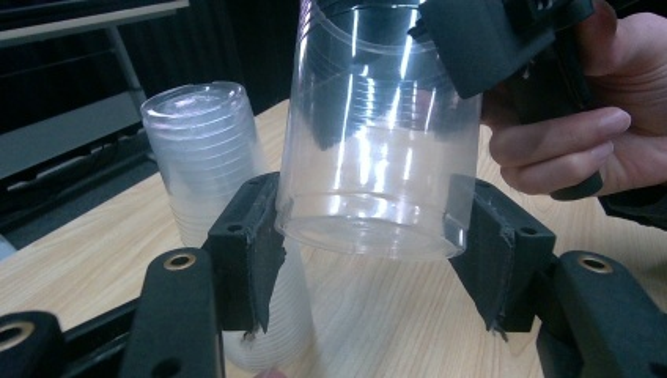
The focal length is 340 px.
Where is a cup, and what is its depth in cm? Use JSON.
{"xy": [381, 151], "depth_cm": 7.7}
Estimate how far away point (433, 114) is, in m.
0.079
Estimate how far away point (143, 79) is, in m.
2.048
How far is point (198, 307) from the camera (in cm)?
5.9
